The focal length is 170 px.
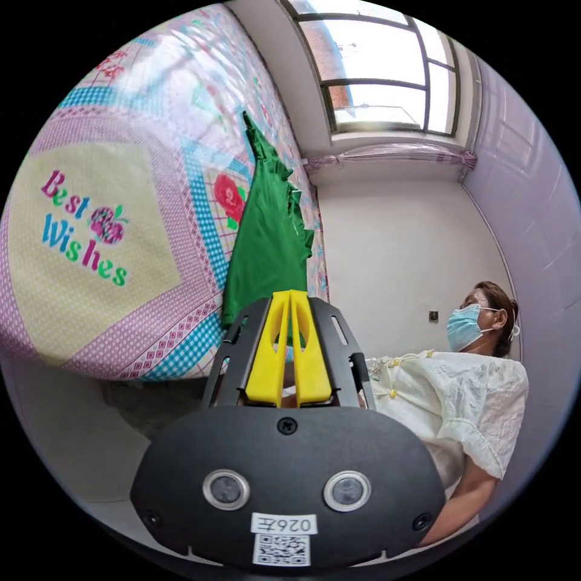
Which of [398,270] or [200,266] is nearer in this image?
[200,266]

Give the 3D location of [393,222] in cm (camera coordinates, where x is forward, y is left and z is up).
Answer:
(172.8, -119.6, 87.3)

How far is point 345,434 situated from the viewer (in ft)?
0.140

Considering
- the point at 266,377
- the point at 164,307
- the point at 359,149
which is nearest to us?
the point at 266,377

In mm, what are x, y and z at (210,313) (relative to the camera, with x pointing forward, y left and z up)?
(319, 171, -37)

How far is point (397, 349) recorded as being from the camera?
1556 millimetres

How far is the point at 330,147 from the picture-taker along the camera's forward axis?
1.499 meters

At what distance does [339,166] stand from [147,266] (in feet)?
7.555

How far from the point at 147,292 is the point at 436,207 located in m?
2.711

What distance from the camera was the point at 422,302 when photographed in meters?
1.524

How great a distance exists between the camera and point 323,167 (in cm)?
173.1

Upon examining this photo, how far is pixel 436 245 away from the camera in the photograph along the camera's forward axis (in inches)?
60.06

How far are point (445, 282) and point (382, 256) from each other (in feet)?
2.666

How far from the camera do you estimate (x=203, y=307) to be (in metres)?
0.304

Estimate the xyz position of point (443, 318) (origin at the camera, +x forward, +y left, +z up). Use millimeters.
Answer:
(1412, -1624, -251)

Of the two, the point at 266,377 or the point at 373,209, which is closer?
the point at 266,377

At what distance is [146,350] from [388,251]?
2085mm

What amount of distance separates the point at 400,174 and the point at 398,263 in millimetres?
1316

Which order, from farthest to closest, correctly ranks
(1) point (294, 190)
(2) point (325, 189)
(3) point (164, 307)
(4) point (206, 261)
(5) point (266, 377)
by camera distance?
(2) point (325, 189) > (1) point (294, 190) > (4) point (206, 261) > (3) point (164, 307) > (5) point (266, 377)

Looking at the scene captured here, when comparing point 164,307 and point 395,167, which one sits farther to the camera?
point 395,167

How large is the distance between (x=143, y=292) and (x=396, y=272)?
6.605ft

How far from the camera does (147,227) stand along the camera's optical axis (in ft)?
0.624

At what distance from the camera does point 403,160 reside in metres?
1.443
